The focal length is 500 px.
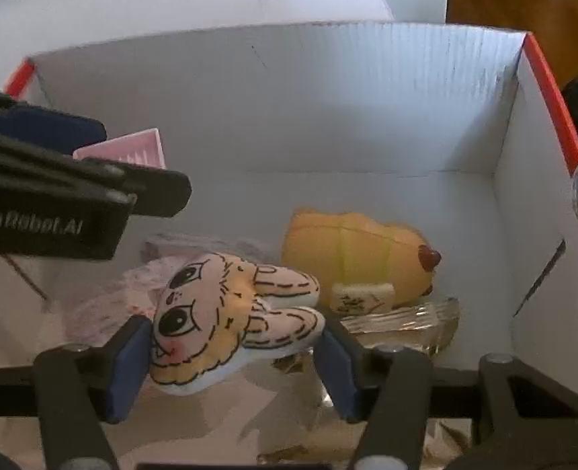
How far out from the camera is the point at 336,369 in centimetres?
11.1

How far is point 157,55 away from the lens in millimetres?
249

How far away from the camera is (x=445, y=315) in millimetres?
233

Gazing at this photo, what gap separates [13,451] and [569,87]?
56.2 cm

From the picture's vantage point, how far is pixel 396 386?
0.08 metres

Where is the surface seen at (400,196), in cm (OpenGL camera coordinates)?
(6.8, 2.3, -30.1)

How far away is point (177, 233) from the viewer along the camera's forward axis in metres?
0.30

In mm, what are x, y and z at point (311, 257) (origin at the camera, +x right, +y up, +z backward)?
(11, -11, -233)

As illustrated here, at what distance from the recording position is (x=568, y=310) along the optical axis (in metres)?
0.17

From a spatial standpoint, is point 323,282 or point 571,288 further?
point 323,282

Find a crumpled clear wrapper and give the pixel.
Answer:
(408, 322)

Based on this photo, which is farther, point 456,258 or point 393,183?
point 393,183

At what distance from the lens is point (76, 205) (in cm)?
10.5

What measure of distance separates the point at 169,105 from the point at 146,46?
0.140 ft

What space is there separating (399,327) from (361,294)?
2.4 centimetres

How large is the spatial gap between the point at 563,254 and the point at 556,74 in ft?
5.29

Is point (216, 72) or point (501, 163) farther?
point (501, 163)

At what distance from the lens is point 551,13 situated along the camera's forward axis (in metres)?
1.68
